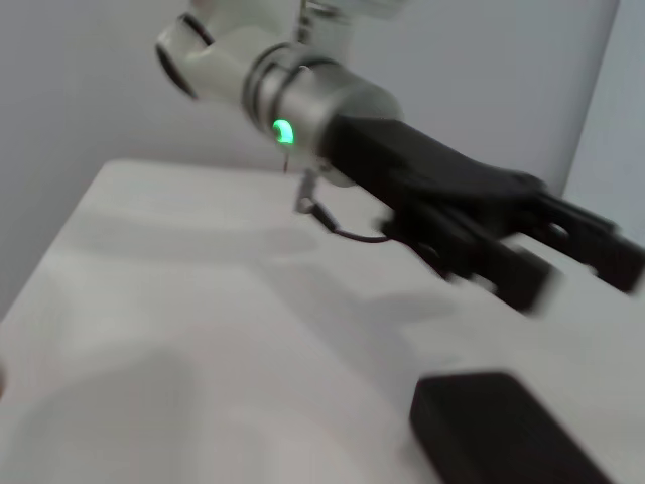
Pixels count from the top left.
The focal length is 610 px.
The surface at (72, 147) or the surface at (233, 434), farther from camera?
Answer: The surface at (72, 147).
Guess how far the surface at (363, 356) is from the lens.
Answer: 43.5 cm.
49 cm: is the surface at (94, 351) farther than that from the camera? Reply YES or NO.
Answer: NO.
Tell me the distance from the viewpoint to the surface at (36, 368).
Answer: 36.7 cm.
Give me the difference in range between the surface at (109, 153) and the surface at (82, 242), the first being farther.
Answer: 23.2 cm.
